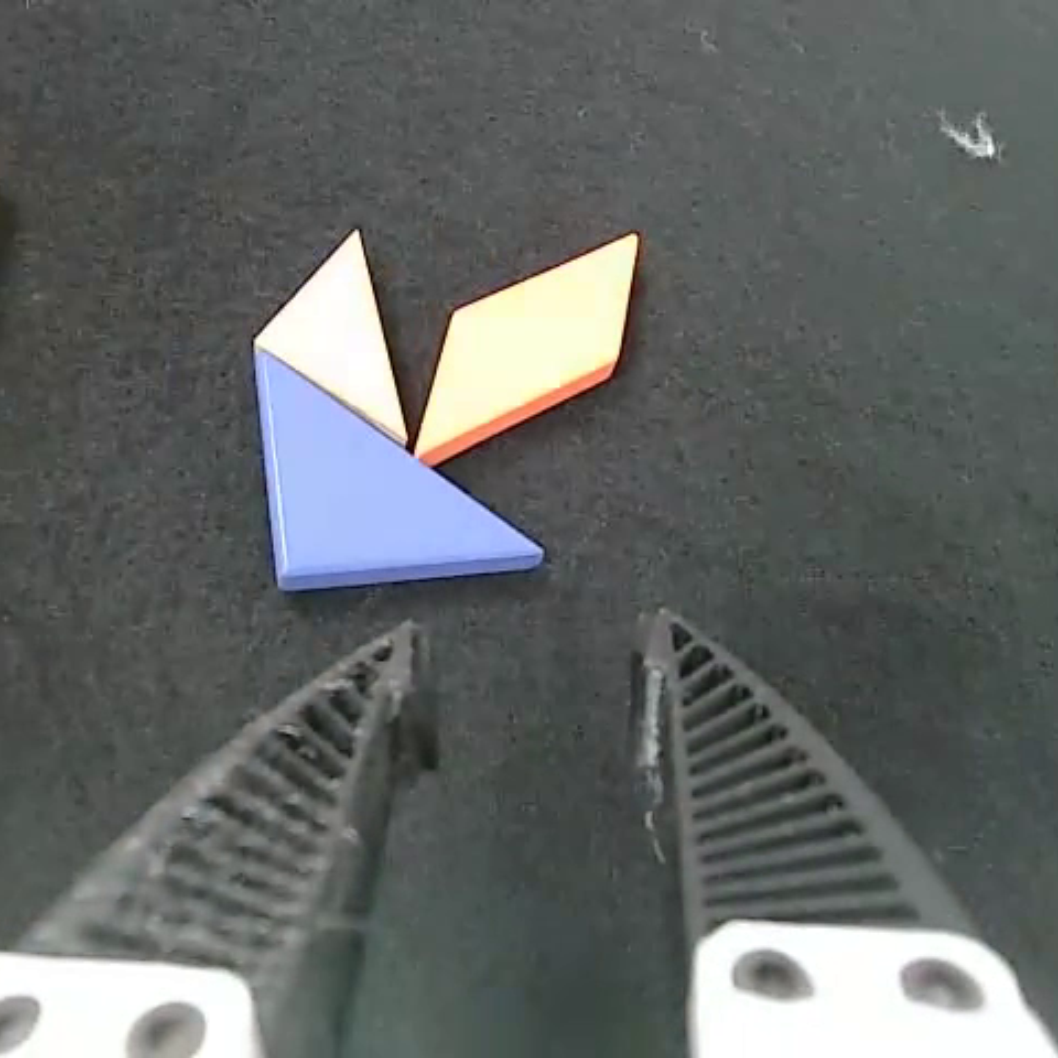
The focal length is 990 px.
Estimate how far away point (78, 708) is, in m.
0.161
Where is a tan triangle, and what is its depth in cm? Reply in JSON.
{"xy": [344, 331], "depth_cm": 20.0}
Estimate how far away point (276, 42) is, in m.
0.235
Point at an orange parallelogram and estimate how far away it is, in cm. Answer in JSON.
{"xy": [530, 340], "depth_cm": 20.5}
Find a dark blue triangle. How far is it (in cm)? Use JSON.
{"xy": [360, 497], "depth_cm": 18.3}
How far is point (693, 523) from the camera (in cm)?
20.0
